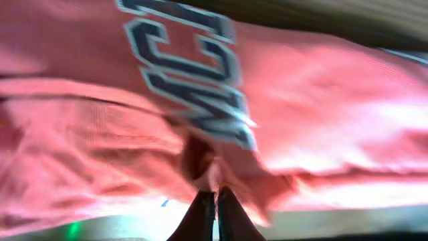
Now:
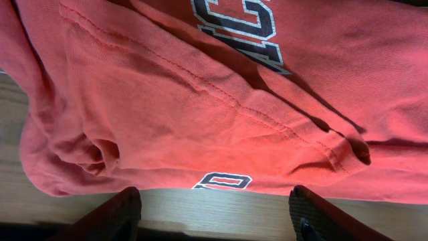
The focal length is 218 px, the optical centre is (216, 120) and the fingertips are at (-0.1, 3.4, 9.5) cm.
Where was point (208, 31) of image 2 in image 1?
[157, 76]
